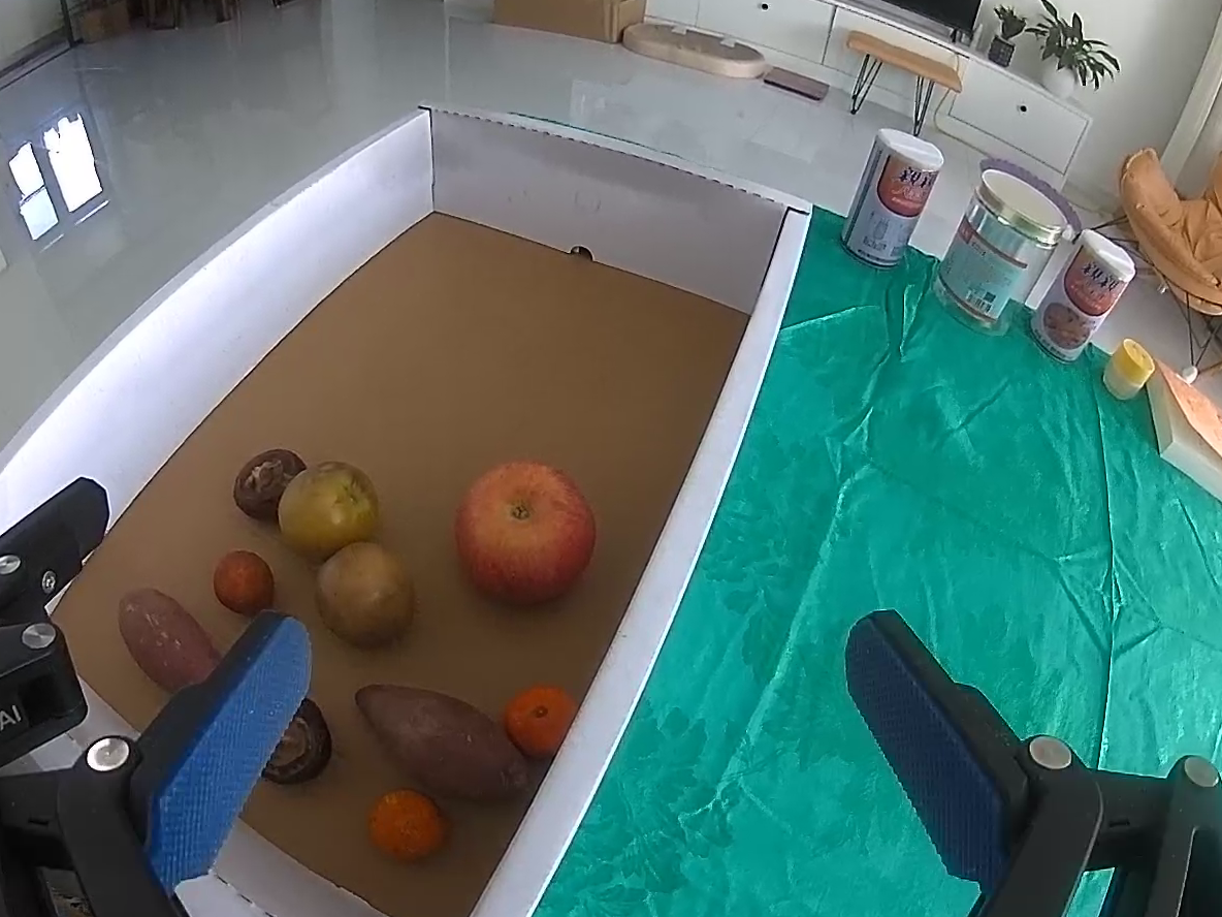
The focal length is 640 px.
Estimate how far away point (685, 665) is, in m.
0.290
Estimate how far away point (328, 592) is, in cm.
26.3
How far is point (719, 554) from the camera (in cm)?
33.0
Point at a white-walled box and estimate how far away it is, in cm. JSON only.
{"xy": [669, 539], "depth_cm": 22.3}
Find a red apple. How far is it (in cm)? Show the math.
Pixel: (526, 531)
Endpoints: (507, 602), (542, 463)
Apparent span = sqrt((542 - 507)^2 + (602 - 463)^2) = 143 px
Real span: about 6.5 cm
Distance from the camera = focal length * real span / apparent span = 640 * 6.5 / 143 = 29.1 cm
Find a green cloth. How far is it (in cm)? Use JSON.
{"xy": [978, 549], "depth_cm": 33.9}
